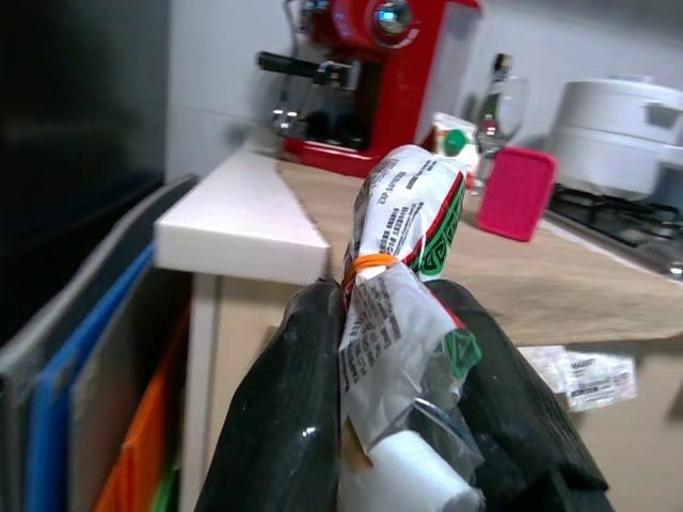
In the wrist camera image, does the red coffee machine seen at x=392, y=72 need to be moved right or left to be at the pink container seen at x=520, y=181?

Right.

The pink container seen at x=520, y=181 is the goal: which vertical direction on screen gets the red coffee machine seen at x=392, y=72 there?

Down.

Quick check: is the pink container seen at x=520, y=181 more than 4 centimetres wide? True or false?

True.

